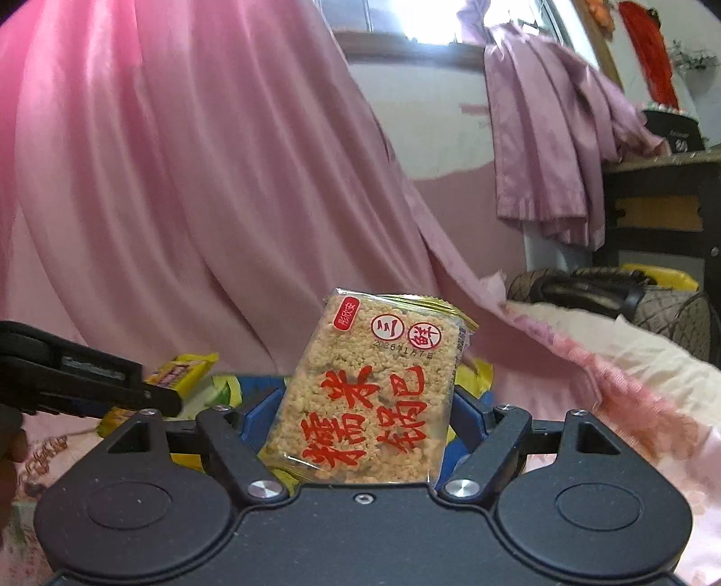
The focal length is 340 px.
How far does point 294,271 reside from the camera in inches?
16.21

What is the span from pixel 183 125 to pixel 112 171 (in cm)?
16.2

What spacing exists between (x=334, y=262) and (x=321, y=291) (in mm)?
40

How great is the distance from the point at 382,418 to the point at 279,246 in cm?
32.9

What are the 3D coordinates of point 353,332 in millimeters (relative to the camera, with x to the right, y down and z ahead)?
(-5, 9, 139)

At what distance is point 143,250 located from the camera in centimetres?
41.0

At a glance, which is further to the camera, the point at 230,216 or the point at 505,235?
the point at 505,235

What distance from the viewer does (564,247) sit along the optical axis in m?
0.639

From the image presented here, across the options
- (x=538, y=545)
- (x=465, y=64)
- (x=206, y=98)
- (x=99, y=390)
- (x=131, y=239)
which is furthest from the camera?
(x=465, y=64)

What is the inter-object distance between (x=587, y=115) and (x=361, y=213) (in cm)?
55.1

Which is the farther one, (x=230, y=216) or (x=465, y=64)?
(x=465, y=64)

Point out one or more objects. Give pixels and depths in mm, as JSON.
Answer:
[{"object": "dark bag", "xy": [586, 288], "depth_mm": 406}]

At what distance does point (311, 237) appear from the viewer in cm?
41.2

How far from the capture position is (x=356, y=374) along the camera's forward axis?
0.418 ft

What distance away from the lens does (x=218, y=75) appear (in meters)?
0.345

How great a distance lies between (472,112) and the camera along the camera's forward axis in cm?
55.5

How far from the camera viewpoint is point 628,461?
2.07 inches

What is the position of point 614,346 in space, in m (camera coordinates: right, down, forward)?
(0.229, 0.033, 0.245)
